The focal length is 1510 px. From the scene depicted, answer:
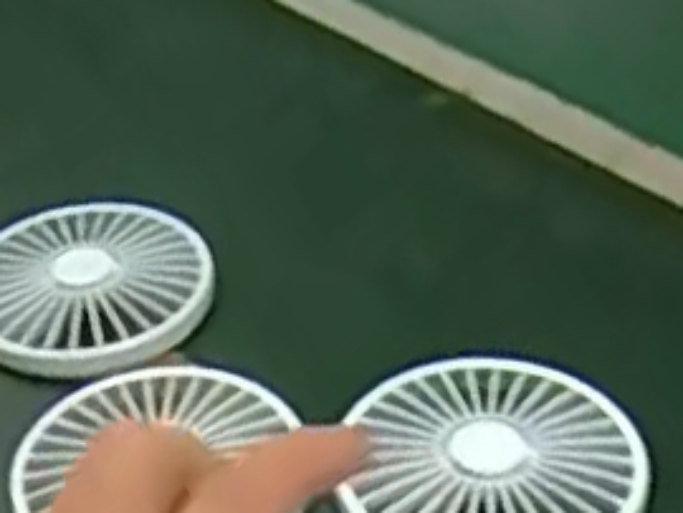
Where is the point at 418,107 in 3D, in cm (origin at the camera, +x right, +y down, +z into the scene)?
(3.1, -6.1, 63.4)

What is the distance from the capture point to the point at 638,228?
0.57 meters

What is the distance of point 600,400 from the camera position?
457 millimetres

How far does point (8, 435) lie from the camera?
0.46 meters

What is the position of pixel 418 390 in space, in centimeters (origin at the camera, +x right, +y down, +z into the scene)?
(2.4, 4.2, 47.4)

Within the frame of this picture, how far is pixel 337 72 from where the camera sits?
0.68 metres

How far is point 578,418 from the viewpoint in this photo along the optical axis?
452 millimetres

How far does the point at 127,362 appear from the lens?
49.7cm

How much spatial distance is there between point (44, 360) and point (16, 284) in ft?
0.14

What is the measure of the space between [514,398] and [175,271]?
13.2cm

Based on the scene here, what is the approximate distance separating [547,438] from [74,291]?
172 millimetres

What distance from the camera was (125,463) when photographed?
13.04 inches

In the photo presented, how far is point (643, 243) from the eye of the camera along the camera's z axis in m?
0.56

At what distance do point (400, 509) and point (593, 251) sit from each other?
0.17m

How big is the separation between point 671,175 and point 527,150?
5.7 cm

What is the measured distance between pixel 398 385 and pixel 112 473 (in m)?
0.16

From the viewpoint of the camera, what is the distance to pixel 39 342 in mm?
504

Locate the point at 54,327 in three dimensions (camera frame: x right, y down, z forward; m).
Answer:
(-0.097, 0.024, 0.507)
